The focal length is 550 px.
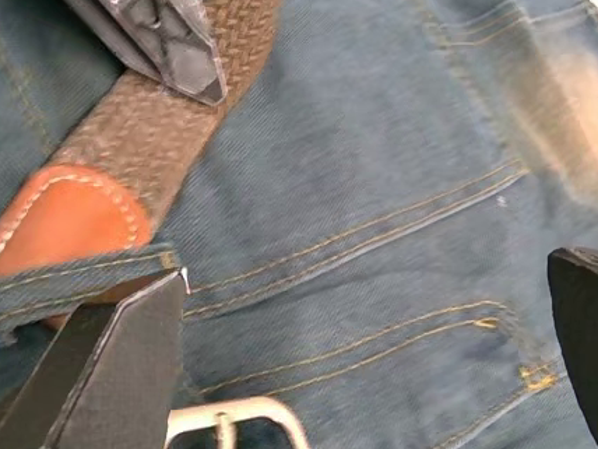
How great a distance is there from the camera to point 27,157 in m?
0.158

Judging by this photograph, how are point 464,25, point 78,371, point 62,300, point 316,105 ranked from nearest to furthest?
point 78,371
point 62,300
point 316,105
point 464,25

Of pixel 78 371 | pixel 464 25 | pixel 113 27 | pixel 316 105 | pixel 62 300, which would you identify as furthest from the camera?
pixel 464 25

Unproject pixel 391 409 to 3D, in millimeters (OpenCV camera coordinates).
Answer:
(29, 57, 166)

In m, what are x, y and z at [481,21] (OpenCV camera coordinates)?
(0.105, -0.117, 0.315)

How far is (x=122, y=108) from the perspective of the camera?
0.566 feet

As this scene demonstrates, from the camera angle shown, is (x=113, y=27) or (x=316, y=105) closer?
(x=113, y=27)

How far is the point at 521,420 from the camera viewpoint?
186mm

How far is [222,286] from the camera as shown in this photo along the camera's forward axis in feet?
0.537

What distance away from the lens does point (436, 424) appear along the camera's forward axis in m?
0.170

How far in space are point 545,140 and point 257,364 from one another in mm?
215

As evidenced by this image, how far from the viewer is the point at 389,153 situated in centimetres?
22.4

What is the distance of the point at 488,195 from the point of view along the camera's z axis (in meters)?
0.243

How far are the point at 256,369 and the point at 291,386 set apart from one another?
1.1cm

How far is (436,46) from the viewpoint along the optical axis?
28.0cm

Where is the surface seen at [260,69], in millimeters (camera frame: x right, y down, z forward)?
(-14, -57, 207)

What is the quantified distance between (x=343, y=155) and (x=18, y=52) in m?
0.110

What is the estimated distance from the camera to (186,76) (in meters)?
0.178

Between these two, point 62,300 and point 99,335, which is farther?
point 62,300

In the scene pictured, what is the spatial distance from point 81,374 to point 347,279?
12.4cm

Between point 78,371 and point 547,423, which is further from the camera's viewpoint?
point 547,423

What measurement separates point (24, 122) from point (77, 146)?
0.67 inches
